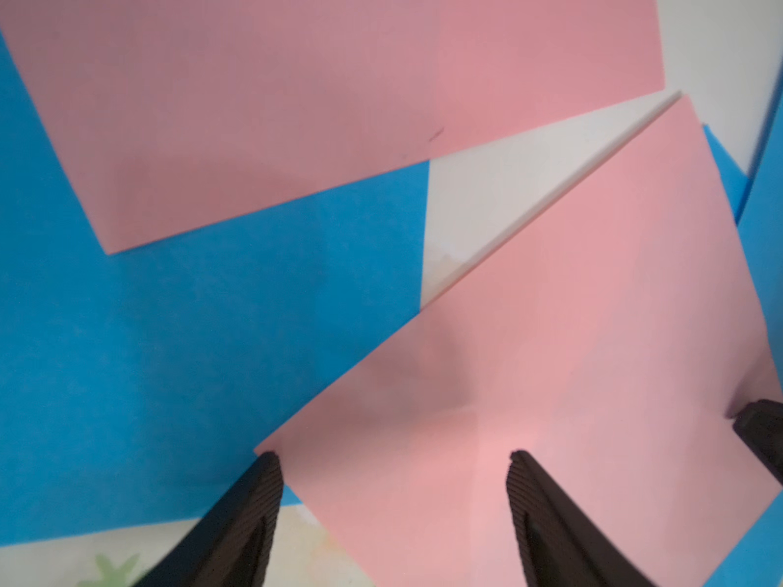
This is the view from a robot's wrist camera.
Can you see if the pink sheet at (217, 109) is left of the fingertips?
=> Yes.
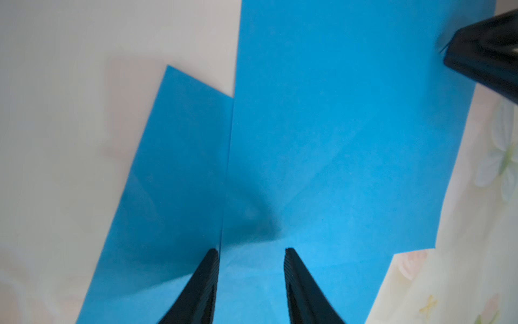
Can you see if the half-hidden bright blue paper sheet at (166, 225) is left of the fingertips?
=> Yes.
